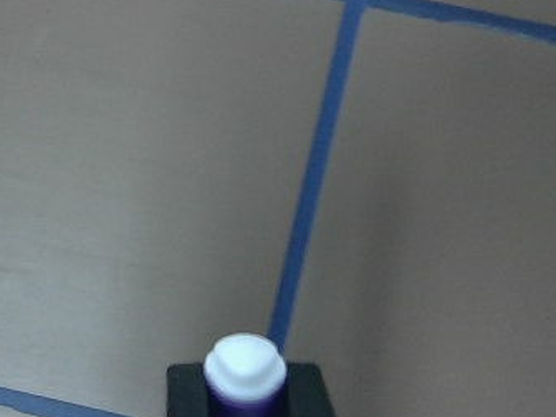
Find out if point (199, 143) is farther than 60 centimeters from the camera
Nope.
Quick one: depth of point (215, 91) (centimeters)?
Approx. 39.7 centimeters.
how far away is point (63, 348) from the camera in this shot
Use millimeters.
Approx. 394 millimeters.
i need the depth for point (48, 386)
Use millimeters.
Approx. 394 millimeters.
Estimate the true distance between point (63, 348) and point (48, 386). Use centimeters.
Approx. 2.1 centimeters.
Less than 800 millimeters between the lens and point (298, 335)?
Yep.
